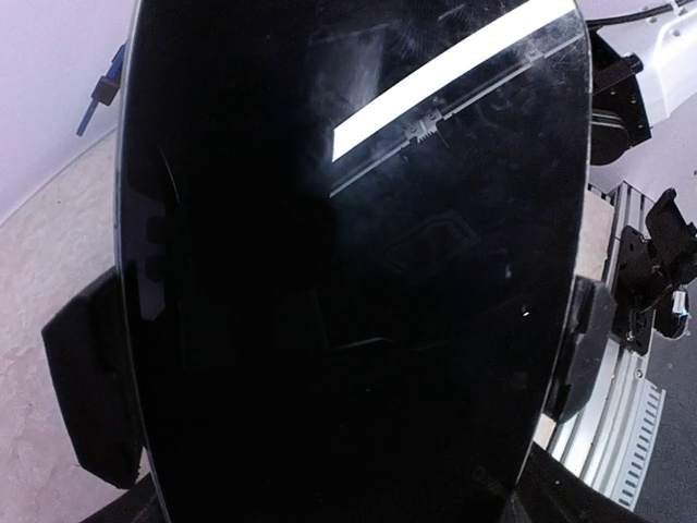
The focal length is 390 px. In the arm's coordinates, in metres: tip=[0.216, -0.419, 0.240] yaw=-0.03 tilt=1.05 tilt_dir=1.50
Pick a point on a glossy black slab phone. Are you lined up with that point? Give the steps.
Glossy black slab phone: pixel (349, 263)
Where the gripper would land if lowered vertically: (354, 452)
Offset right in the image ~ -0.006 m
Offset up in the image ~ 0.017 m
Image right, in the arm's axes = (cos(yaw), sin(yaw)) = (cos(-0.03), sin(-0.03)) = (1.000, -0.030)
Image up, in the arm's axes = (-sin(yaw), cos(yaw)) = (0.030, 1.000)
Move = offset right * image right + offset up * image up = -0.006 * (1.000, -0.030) + 0.017 * (0.030, 1.000) = (-0.005, 0.017) m
Goal = tip + move = (0.216, -0.419) + (-0.005, 0.017) = (0.211, -0.402) m
Distance to move = sqrt((-0.005)**2 + 0.017**2) = 0.018 m
Lined up (within 0.02 m)? 0.018 < 0.02, so yes
